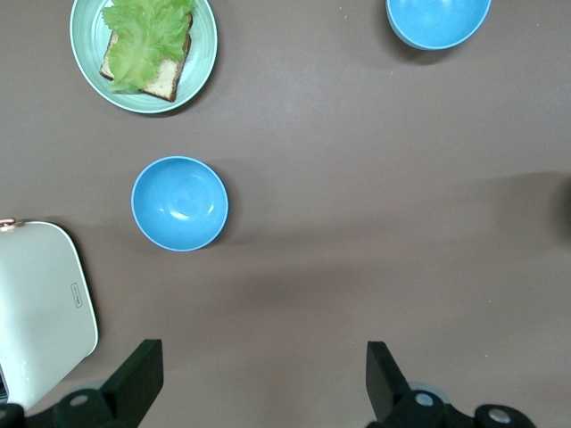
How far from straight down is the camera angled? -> 10°
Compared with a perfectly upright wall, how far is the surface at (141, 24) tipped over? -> 68°
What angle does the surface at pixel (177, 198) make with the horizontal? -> 12°
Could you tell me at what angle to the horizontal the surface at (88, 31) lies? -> 31°
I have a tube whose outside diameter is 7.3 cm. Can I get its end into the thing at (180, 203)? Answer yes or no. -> Yes
